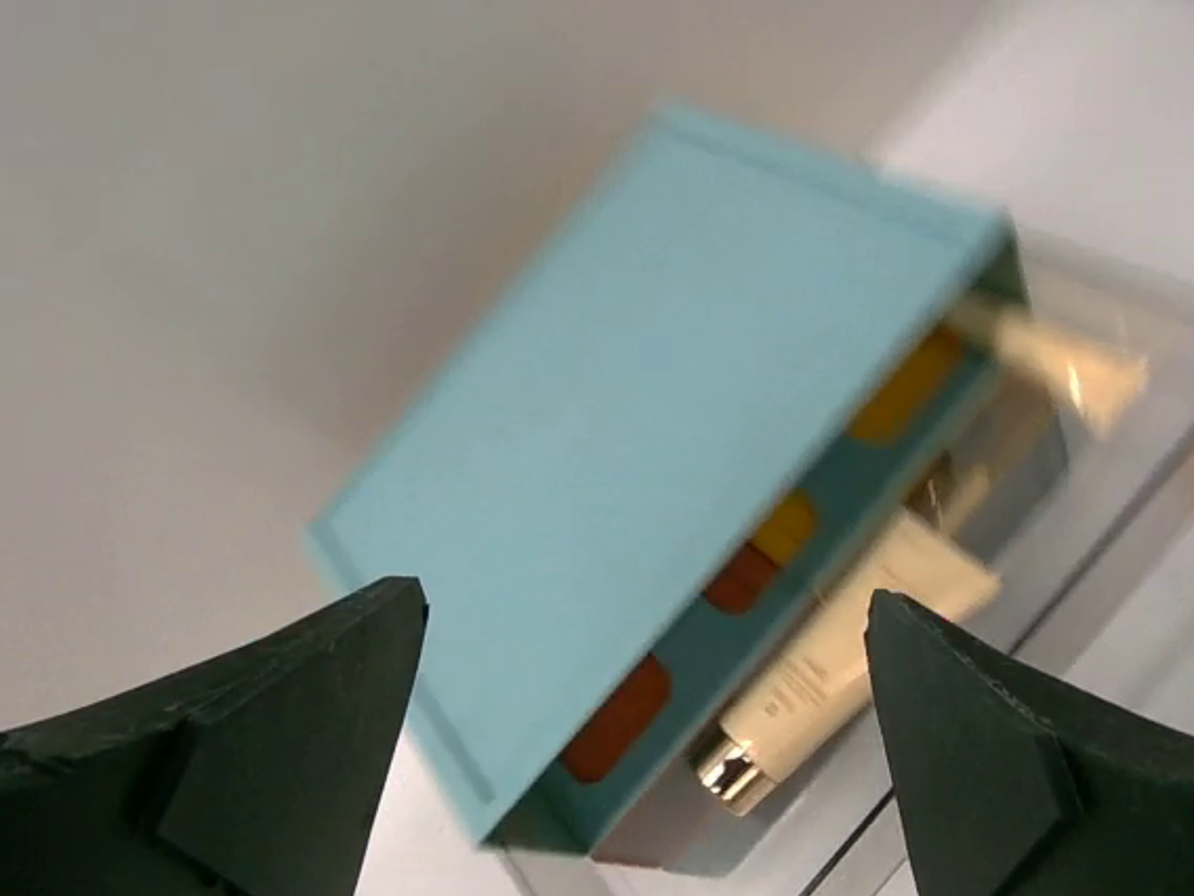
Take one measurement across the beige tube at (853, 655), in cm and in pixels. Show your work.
Real size ≈ 14.7 cm
Opposite edges: (721, 800), (955, 544)
Apparent size = sqrt((955 - 721)^2 + (800 - 544)^2) = 347 px
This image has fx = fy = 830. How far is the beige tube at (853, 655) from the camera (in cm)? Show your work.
Depth = focal length * real size / apparent size = 830 * 14.7 / 347 = 35.2 cm
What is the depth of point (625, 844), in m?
0.405
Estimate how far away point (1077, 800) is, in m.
0.072
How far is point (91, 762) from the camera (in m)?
0.067
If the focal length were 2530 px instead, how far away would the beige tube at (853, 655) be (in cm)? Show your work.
Depth = focal length * real size / apparent size = 2530 * 14.7 / 347 = 107.2 cm
